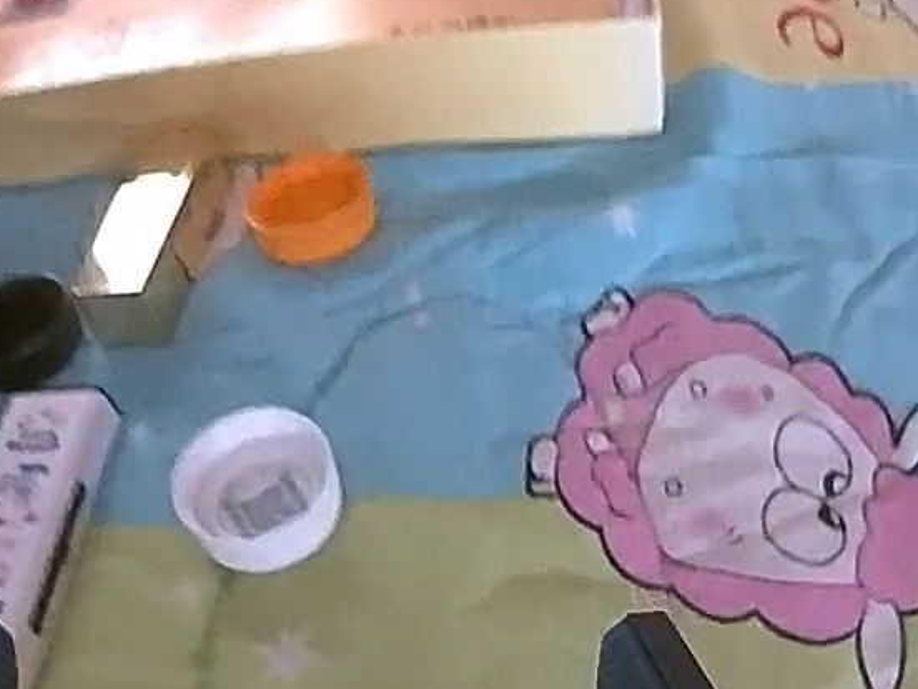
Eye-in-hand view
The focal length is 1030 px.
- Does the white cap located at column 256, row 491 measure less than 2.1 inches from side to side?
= Yes.
